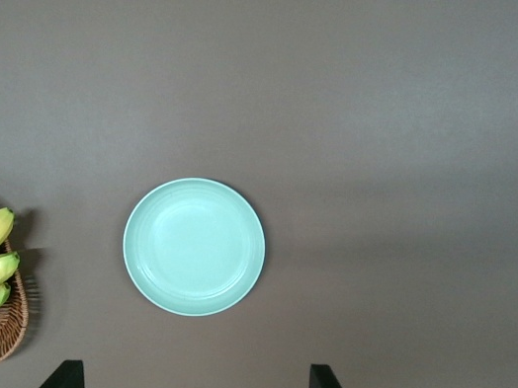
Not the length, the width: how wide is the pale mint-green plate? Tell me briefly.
The physical width of the pale mint-green plate comes out to 198 mm.
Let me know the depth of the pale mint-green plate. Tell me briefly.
Relative to the camera, the pale mint-green plate sits at a depth of 555 mm.
